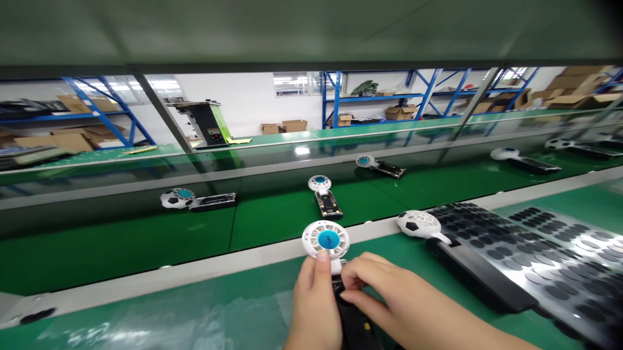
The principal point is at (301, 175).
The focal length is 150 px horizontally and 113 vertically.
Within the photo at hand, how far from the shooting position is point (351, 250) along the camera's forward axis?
0.268 m

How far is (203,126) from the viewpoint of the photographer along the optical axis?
0.884 m

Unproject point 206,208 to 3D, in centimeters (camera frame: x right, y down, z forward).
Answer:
(-24.0, 11.0, 38.7)

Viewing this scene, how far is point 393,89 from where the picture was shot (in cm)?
306.3

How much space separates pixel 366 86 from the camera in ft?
9.555

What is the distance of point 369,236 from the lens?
29.2cm

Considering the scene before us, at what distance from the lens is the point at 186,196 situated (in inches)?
14.45

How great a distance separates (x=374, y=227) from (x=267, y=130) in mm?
2739

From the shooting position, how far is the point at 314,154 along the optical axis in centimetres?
428.3

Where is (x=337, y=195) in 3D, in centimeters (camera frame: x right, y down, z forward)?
(10.5, 7.5, 44.0)

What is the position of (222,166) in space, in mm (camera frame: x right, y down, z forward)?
(-559, -87, 1080)

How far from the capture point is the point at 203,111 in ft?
2.760

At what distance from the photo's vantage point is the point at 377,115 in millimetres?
3337
